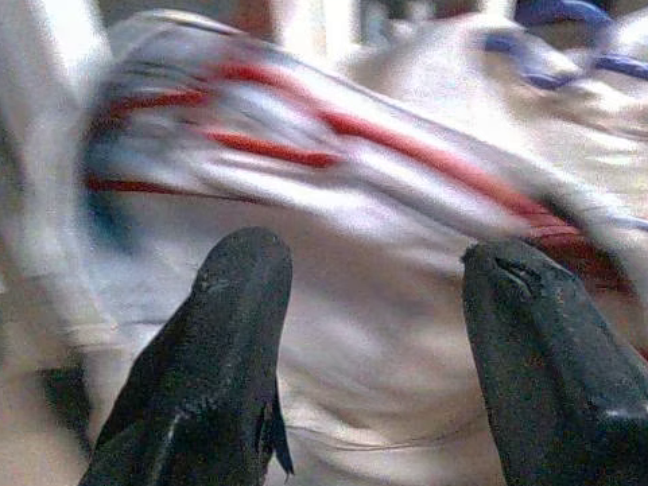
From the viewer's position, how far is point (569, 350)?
2.63 inches

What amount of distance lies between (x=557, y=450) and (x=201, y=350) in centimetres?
4.4

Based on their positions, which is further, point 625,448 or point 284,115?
point 284,115

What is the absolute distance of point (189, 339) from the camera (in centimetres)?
6.9

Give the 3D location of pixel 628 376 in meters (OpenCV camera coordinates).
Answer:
(0.035, 0.015, 0.064)

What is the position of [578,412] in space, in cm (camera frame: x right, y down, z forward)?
(2.8, 1.9, 6.1)

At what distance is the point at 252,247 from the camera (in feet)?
0.300

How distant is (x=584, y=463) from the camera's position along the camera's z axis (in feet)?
0.203

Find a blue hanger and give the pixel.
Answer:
(596, 42)

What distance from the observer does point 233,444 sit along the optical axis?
0.066m

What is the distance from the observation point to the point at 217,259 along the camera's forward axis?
3.46 inches

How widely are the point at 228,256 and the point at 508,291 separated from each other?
43mm

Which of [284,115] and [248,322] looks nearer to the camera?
[248,322]

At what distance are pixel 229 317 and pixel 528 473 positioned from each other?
0.045 m

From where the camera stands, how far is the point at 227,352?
0.067 meters

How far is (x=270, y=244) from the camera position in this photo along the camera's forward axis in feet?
0.311
